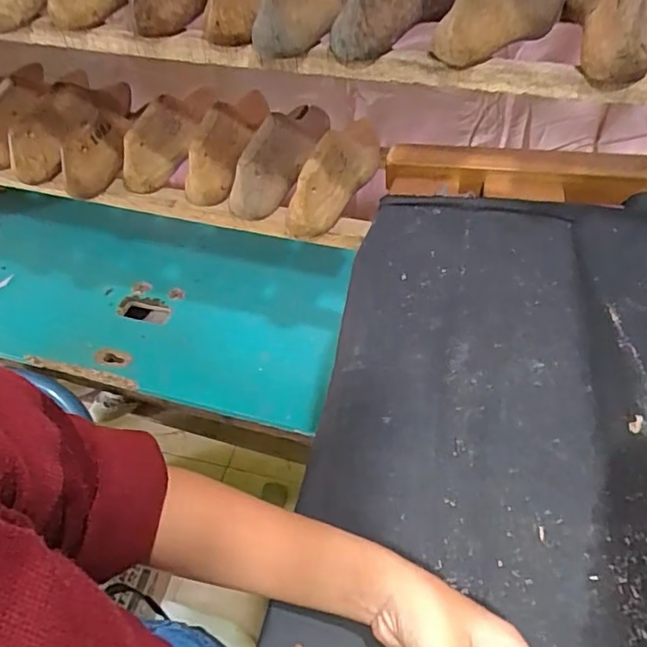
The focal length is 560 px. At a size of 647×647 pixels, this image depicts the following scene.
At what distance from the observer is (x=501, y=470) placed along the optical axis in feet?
1.405

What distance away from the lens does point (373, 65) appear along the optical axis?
0.501 m

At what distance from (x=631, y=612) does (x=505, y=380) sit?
18.6 cm

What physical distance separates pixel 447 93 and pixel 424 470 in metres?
0.757

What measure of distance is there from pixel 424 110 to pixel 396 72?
549 millimetres

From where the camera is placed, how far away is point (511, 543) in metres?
0.393

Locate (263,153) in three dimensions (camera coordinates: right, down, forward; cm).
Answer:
(-7.1, -20.3, 67.0)

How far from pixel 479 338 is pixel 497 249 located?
12.4 cm

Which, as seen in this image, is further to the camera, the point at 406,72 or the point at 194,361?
the point at 194,361

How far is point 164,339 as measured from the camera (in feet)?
2.953

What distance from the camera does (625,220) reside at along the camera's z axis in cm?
61.0

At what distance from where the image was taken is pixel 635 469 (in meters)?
0.449

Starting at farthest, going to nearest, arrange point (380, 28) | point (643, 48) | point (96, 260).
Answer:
point (96, 260), point (380, 28), point (643, 48)

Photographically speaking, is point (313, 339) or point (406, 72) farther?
point (313, 339)

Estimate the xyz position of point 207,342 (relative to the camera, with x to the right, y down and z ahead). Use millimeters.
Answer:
(-185, 31, 896)

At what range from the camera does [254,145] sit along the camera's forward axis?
66.3 centimetres

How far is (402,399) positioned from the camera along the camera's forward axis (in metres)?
0.476

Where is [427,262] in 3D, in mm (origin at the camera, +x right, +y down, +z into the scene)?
(107, -63, 580)

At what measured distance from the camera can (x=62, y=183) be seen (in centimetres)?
73.3

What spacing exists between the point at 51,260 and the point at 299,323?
49.2 centimetres

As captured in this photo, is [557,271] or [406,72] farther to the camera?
[557,271]

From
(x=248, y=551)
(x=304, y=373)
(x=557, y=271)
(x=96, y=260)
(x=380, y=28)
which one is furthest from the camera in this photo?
(x=96, y=260)

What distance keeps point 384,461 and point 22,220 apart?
1.011 metres
